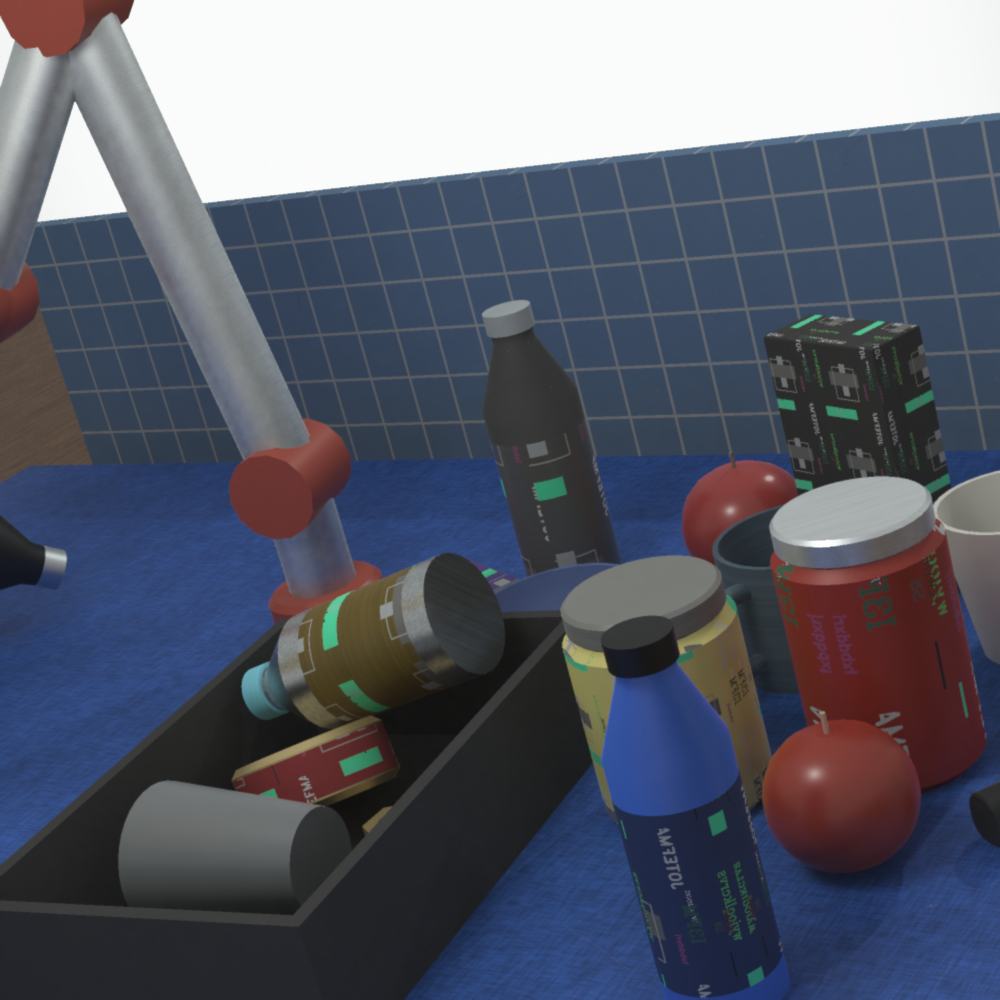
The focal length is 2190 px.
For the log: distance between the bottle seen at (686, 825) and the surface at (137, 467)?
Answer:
1105 mm
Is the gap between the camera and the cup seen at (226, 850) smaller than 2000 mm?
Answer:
yes
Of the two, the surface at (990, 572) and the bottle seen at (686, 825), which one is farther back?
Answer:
the surface at (990, 572)
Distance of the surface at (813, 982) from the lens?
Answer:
932 mm
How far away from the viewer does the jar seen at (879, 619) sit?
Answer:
1017 mm
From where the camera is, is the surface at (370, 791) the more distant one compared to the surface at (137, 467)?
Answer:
no
